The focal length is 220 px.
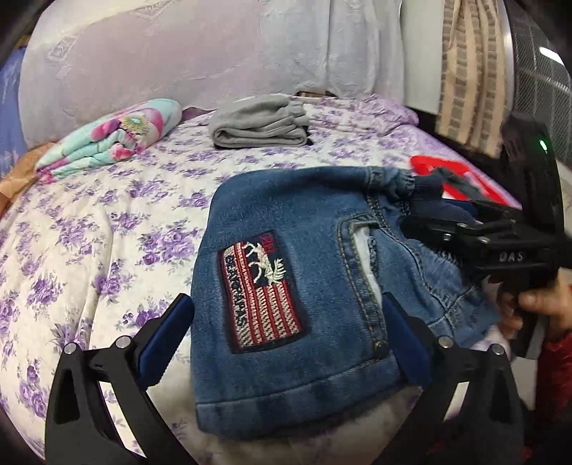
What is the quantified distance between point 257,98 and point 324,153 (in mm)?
263

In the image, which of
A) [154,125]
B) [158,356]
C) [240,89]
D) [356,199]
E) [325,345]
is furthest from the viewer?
[240,89]

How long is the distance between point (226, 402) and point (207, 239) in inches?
4.28

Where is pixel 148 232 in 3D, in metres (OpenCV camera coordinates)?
(-0.156, -0.003, 0.220)

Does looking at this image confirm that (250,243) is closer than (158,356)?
No

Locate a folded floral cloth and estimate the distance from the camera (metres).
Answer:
(114, 140), 0.380 metres

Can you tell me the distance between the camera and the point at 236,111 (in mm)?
472

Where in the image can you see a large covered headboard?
[178,53]

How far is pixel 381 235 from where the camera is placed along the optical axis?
12.9 cm

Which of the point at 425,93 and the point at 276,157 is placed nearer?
the point at 276,157

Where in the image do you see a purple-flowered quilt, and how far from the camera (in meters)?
(107, 229), 0.204 meters

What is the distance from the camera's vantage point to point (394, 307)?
0.088 meters

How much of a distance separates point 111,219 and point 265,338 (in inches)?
10.29

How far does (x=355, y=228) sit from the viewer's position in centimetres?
13.1

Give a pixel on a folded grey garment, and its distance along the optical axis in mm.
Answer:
[260, 123], 473 mm

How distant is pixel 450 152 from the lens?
1.907 ft

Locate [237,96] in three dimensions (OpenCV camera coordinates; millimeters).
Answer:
(-181, -553, 737)

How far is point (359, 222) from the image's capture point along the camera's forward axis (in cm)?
13.4

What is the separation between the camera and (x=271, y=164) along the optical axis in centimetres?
38.8

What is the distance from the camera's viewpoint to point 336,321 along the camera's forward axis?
10.0cm
